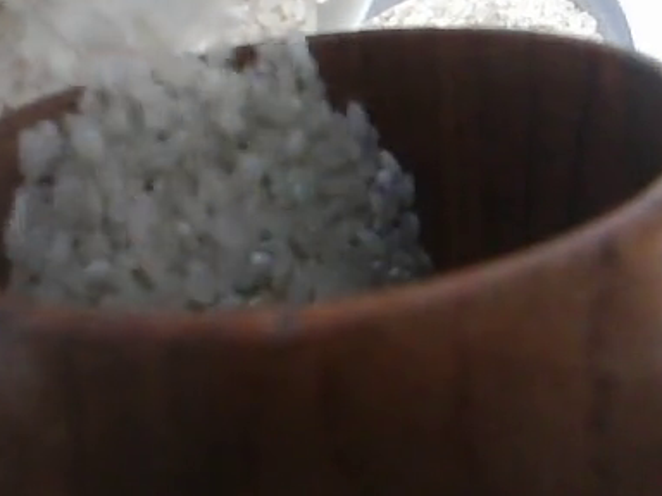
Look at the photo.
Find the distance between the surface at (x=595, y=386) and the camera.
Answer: 6.4 centimetres
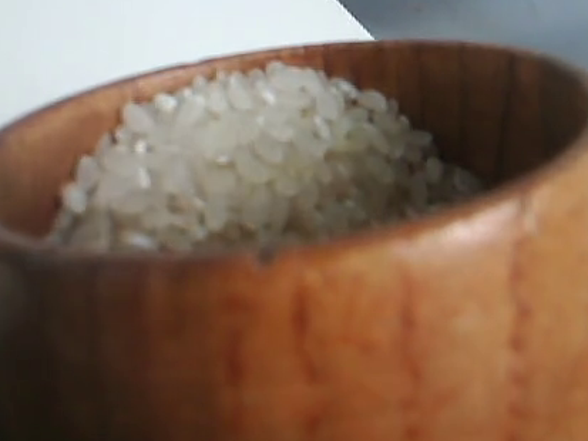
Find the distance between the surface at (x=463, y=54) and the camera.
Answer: 10.7 centimetres
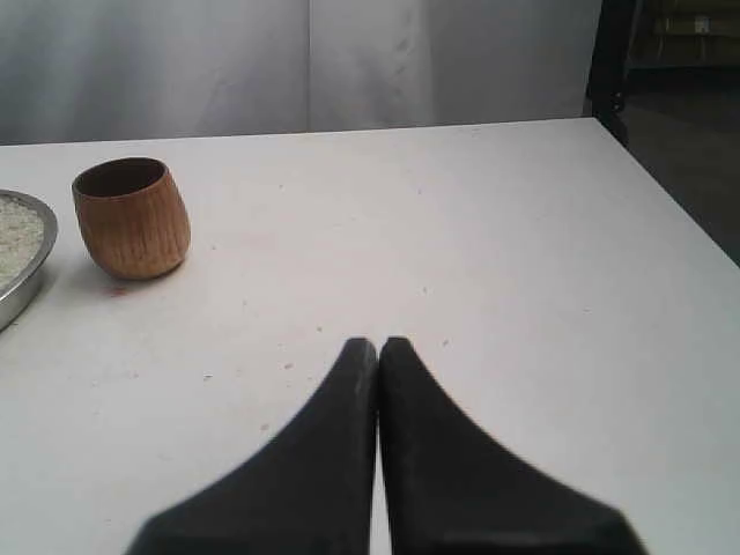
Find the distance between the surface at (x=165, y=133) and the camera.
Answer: 88.2 centimetres
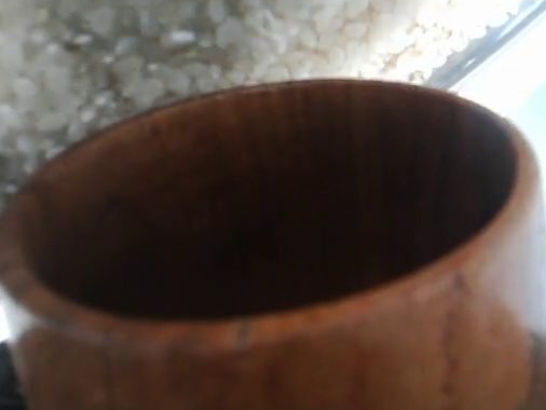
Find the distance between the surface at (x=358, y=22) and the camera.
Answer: 10.1 centimetres
